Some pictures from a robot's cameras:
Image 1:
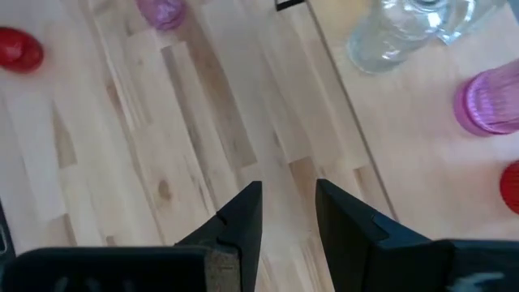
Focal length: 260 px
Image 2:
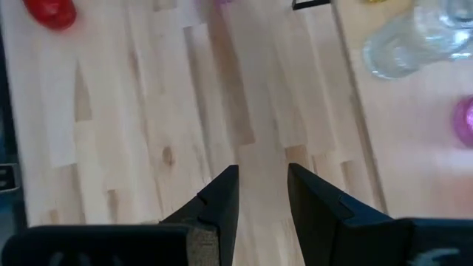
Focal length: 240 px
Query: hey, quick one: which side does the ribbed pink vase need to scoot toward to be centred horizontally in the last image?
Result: left
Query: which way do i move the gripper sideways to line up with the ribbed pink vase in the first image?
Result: right
